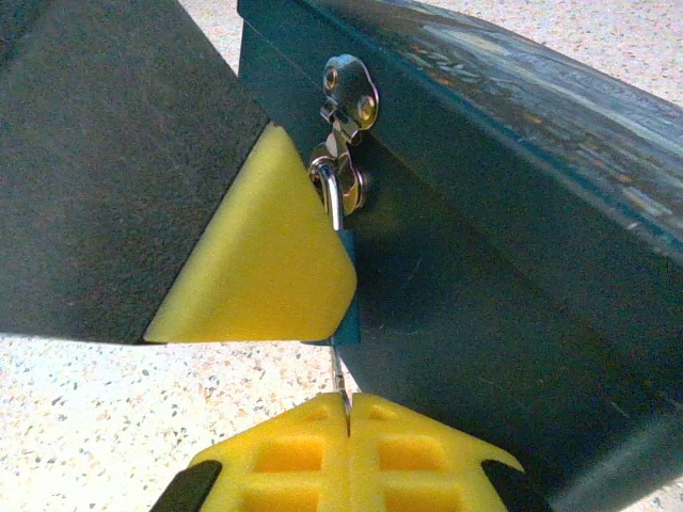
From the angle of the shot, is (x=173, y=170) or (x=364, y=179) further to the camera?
(x=364, y=179)

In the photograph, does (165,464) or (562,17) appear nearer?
(165,464)

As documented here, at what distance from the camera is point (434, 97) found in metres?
0.072

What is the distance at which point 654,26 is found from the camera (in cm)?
27.2

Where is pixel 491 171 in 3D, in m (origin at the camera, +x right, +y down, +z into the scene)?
(0.023, -0.014, 0.065)

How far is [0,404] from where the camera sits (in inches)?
8.33

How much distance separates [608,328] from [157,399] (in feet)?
0.637

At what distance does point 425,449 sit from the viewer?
0.235 feet

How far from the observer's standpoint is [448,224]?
78 millimetres

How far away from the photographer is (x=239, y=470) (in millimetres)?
62

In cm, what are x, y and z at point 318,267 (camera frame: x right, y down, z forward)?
(-0.4, 0.1, 7.3)

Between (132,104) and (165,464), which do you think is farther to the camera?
(165,464)

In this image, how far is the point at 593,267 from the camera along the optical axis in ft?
0.173

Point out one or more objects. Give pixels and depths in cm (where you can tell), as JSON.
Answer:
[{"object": "padlock", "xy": [348, 313], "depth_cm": 8.8}, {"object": "thin key", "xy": [340, 376]}]

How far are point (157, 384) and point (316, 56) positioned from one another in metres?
0.169

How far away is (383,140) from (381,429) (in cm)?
5.5

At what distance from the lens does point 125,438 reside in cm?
18.6

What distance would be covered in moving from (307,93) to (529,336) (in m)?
0.080
